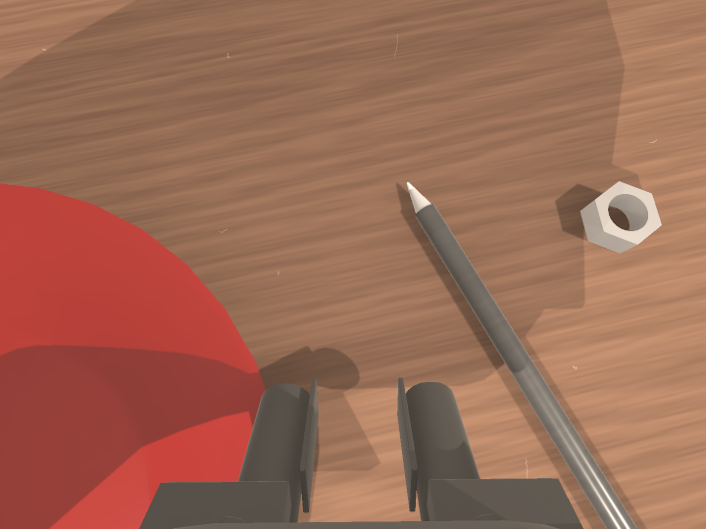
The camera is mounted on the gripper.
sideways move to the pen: right 5.0 cm
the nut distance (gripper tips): 11.4 cm
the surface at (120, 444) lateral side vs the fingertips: left
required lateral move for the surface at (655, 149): right
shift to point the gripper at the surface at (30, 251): left 9.9 cm, up 2.7 cm
